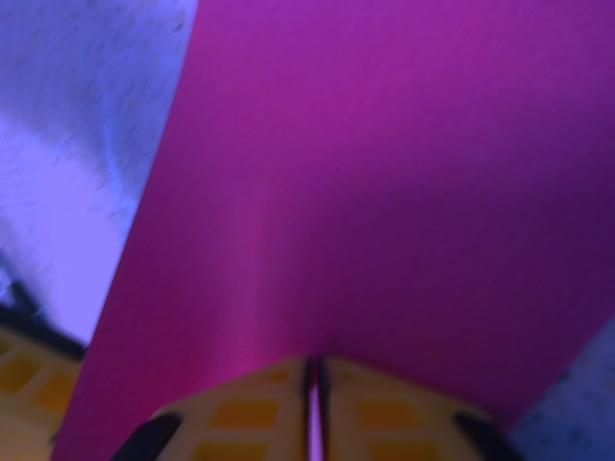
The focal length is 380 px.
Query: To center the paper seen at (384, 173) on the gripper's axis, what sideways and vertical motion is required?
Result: Right: 0.5 inches, then up: 2.0 inches.
